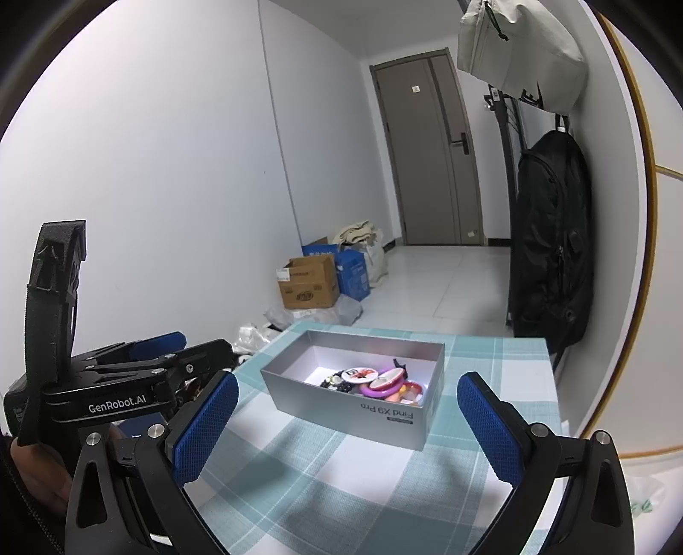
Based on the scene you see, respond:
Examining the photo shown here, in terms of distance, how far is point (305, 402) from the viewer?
249 mm

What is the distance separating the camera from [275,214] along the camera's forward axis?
51.01 inches

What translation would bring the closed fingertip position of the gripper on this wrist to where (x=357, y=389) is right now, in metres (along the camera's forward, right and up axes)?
(0.162, 0.008, -0.070)

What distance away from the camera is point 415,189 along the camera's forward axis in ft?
7.710

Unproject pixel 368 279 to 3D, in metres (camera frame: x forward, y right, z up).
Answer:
(1.622, 0.121, 0.105)

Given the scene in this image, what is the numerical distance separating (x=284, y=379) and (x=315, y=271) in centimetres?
97.9

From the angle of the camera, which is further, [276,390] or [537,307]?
[537,307]

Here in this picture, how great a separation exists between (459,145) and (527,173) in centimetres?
204.5

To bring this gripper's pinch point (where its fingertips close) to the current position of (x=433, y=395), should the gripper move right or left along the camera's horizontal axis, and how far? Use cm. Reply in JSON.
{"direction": "right", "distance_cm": 7.7}

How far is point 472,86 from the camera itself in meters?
1.577

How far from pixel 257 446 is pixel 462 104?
2.632m

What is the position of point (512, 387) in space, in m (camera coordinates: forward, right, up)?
(0.243, 0.184, -0.102)

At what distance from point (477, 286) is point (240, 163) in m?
1.475

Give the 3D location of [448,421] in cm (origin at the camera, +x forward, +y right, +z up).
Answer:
(22.9, 10.0, -12.5)

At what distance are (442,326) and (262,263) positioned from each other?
0.917 meters

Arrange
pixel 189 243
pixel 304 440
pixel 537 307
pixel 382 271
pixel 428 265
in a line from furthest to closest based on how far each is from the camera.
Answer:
pixel 428 265 → pixel 382 271 → pixel 189 243 → pixel 537 307 → pixel 304 440

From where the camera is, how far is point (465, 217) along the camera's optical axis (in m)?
2.213

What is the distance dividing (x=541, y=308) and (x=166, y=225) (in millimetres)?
1190

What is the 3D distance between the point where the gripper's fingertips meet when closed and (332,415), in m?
0.134

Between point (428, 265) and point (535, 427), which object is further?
point (428, 265)

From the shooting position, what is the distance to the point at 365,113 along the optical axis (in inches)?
79.51

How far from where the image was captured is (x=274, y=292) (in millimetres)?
1340

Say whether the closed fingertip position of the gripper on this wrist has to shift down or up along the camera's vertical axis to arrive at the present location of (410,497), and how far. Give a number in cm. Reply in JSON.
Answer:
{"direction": "down", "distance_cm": 12.5}

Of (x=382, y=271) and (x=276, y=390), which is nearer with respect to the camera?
(x=276, y=390)

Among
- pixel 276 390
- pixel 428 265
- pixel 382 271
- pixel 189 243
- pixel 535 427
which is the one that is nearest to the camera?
pixel 535 427

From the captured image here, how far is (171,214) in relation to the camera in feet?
2.730

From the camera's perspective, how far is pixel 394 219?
2.563 meters
